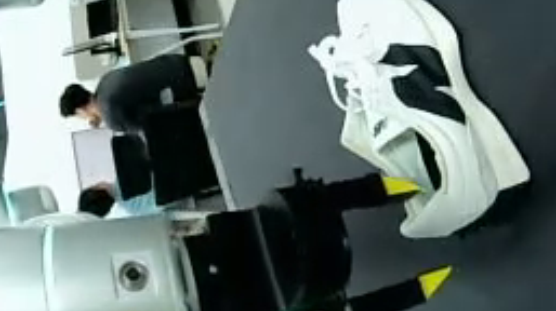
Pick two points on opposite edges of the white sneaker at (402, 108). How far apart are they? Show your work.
True span ≈ 12.9 cm
Edges: (343, 140), (464, 76)
Span in pixels = √((464 − 343)² + (140 − 76)²) = 137 px
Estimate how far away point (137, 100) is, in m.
2.371
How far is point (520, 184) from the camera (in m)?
0.386
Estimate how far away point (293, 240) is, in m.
0.235
